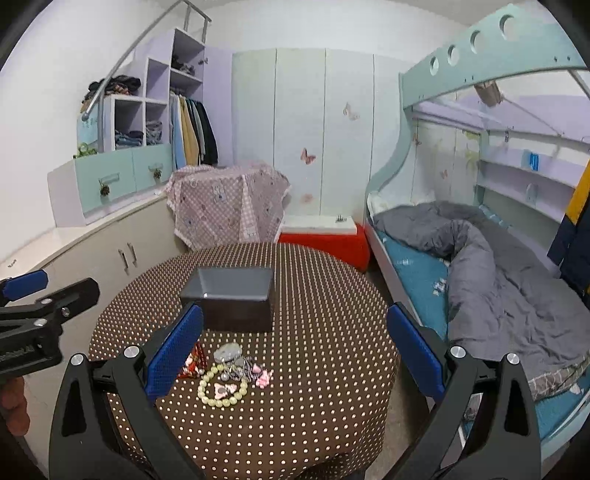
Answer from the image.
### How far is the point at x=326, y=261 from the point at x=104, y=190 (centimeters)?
95.4

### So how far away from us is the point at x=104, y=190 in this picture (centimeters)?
71.9

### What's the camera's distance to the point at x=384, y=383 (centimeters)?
23.5

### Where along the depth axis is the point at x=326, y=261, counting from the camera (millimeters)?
538

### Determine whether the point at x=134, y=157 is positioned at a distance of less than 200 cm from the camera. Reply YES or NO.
YES

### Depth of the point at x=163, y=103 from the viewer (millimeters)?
1051

